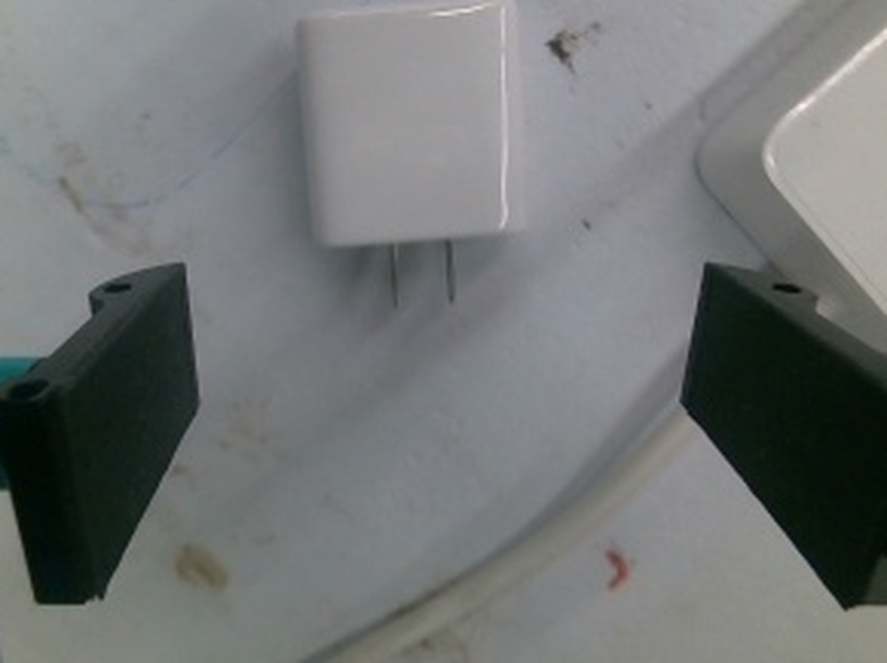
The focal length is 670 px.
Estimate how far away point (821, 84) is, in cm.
13.1
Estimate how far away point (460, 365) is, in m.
0.170
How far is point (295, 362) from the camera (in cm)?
17.1
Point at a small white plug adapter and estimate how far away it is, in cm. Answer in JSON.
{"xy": [411, 120], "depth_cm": 13.4}
